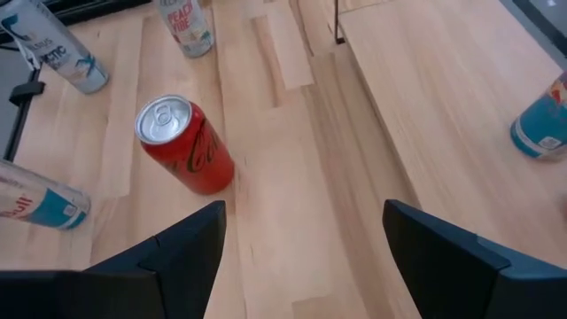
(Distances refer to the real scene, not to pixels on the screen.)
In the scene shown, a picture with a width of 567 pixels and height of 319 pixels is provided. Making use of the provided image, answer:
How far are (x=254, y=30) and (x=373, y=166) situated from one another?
305mm

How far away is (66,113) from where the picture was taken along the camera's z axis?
0.463 m

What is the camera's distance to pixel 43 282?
0.116ft

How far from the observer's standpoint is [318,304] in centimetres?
28.2

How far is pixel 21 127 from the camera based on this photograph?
1.532ft

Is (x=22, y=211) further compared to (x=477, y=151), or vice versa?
(x=22, y=211)

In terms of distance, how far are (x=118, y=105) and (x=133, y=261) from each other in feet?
1.524

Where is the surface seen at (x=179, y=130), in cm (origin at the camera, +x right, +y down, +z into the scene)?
(-8.9, -2.7, 25.2)

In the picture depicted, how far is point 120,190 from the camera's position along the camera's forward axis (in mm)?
378

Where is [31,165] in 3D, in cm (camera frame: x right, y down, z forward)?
(-37.2, 0.6, 42.5)

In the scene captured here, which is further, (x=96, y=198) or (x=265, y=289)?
(x=96, y=198)

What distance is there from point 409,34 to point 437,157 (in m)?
0.175

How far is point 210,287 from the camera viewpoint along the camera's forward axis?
0.089 m

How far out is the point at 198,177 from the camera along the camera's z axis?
0.305 metres

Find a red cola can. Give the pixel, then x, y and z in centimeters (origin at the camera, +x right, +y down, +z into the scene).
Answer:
[181, 141], at (-8.8, -1.7, 25.3)

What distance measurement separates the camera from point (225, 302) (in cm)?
29.7

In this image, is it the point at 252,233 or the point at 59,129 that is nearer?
the point at 252,233

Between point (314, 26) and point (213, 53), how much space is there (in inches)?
6.68
